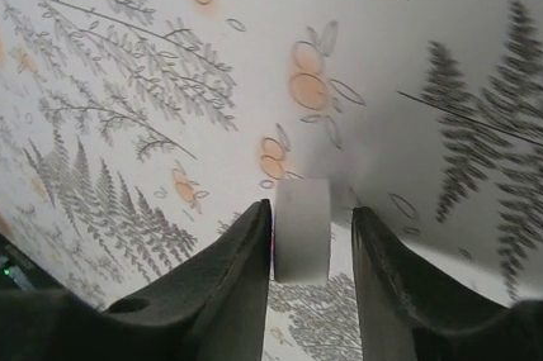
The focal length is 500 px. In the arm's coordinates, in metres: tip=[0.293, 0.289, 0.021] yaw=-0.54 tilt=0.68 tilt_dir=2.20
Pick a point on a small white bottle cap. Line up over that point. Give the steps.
Small white bottle cap: at (302, 229)
Where the gripper would land: (312, 215)
Offset right in the picture ≈ 0.003 m
Offset up in the picture ≈ 0.003 m
Picture right, in the arm's axes = (cos(yaw), sin(yaw)) = (cos(-0.54), sin(-0.54)) = (0.858, -0.514)
Picture up, in the arm's axes = (-sin(yaw), cos(yaw)) = (0.514, 0.858)
Move = offset right × picture right + offset up × picture up = 0.003 × (0.858, -0.514) + 0.003 × (0.514, 0.858) = (0.004, 0.001) m
Goal = tip + move = (0.293, 0.289) + (0.004, 0.001) = (0.297, 0.290) m
Distance to move = √(0.004² + 0.001²) = 0.004 m
Already lined up (within 0.02 m)? 0.004 < 0.02, so yes
